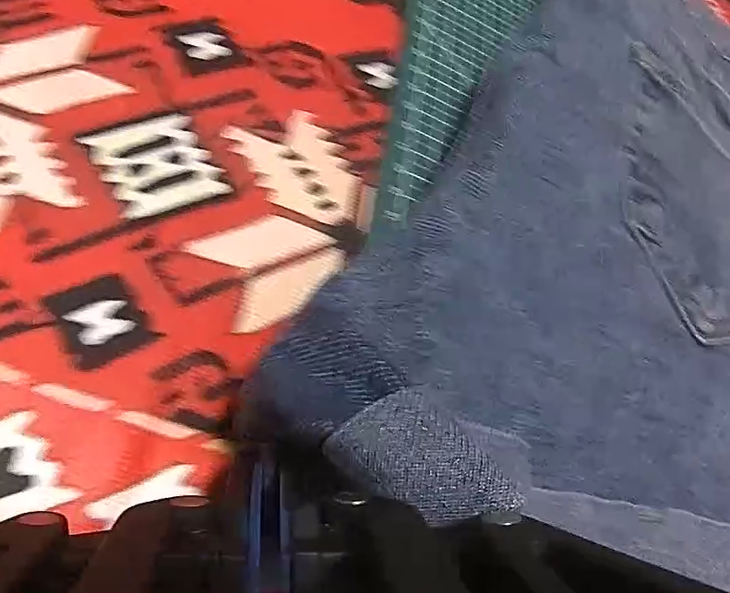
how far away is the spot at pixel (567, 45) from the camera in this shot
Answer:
about 26.6 cm
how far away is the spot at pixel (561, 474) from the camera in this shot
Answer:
about 21.0 cm
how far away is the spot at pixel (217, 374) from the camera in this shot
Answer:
about 18.4 cm
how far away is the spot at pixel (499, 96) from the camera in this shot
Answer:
about 24.3 cm
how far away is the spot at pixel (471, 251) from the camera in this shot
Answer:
about 20.8 cm
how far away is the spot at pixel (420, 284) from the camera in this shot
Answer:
about 19.2 cm
